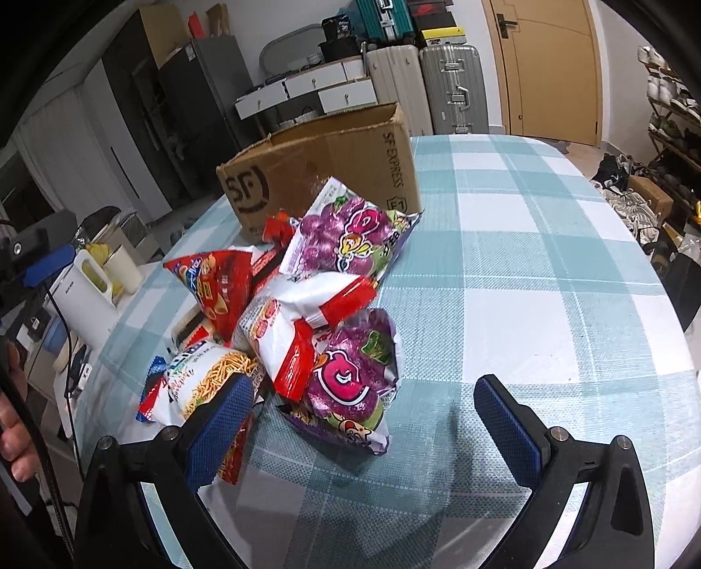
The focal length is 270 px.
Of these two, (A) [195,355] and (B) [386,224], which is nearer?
(A) [195,355]

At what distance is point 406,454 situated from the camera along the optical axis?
0.404ft

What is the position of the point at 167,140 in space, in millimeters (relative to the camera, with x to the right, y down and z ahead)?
(-1817, -1499, 1643)

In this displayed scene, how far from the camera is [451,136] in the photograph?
42.3 centimetres

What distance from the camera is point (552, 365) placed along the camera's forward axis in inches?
5.07

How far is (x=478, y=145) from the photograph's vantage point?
371 millimetres

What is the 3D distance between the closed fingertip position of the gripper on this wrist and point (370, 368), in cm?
1.1

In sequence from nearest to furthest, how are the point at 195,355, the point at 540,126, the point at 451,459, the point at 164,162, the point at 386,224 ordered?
the point at 451,459
the point at 195,355
the point at 386,224
the point at 540,126
the point at 164,162

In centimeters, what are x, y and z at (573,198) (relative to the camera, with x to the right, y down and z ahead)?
(24.8, -12.3, 22.8)

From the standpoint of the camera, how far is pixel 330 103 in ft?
4.402

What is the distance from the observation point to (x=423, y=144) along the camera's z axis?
0.414m

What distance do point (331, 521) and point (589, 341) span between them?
189 mm

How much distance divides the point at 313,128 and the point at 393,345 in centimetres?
34.2

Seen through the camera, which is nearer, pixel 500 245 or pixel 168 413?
pixel 168 413

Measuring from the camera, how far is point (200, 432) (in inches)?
2.54

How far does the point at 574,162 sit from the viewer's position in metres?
1.156

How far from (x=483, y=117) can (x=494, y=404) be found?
1710 millimetres

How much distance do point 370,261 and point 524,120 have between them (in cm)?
223.7

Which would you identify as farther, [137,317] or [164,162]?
[164,162]

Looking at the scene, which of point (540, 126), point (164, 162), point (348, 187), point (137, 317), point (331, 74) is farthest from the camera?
point (164, 162)

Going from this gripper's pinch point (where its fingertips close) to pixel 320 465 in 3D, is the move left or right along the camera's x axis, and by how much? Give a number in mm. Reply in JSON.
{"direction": "left", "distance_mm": 25}

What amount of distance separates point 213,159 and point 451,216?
2.287 metres

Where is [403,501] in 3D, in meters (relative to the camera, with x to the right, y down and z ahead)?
(0.020, 0.100, 0.106)

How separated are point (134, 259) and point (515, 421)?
150.5 centimetres

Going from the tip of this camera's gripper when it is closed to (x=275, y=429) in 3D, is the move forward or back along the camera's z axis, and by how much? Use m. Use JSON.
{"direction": "forward", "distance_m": 0.021}

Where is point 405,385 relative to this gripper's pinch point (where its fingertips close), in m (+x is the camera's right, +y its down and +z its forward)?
(0.023, 0.011, 0.021)

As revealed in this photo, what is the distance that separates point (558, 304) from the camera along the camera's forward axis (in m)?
0.153
